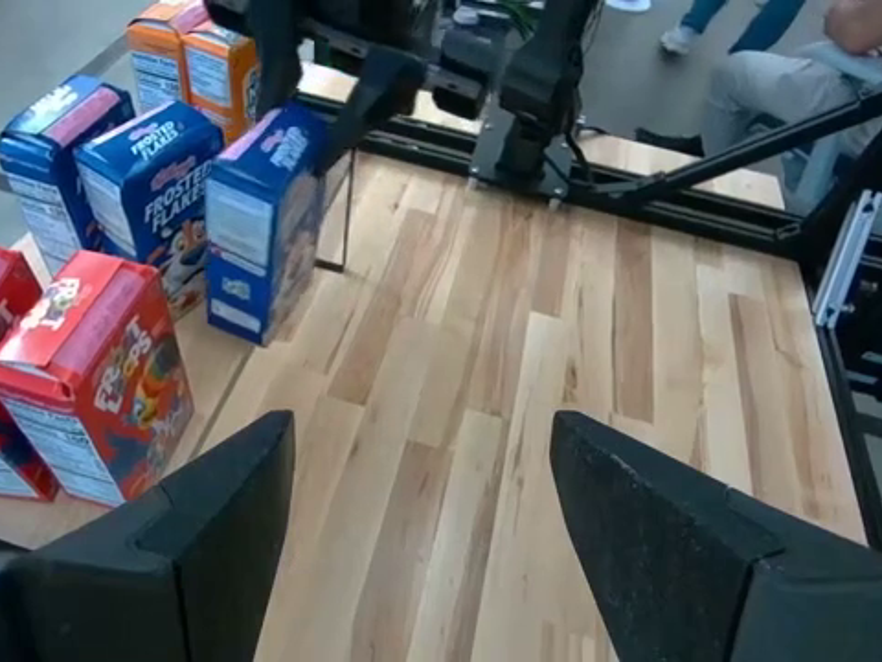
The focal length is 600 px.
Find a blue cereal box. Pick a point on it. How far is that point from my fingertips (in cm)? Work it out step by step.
Where the fingertips would meet: pixel (432, 440), depth ≈ 11.0 cm
Blue cereal box: pixel (85, 107), depth ≈ 33.6 cm
Ahead = object depth − fingertip depth = 33.6 − 11.0 = 22.6 cm
Right of the fingertips ≈ -17.6 cm
Down from the fingertips ≈ -14.9 cm
Straight-line distance = √(ahead² + right² + down²) = √(22.6² + (-17.6)² + (-14.9)²) = 32.3 cm
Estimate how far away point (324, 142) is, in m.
0.325
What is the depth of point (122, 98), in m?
0.351
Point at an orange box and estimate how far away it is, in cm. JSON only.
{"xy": [219, 52], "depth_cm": 40.0}
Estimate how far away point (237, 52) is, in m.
0.404
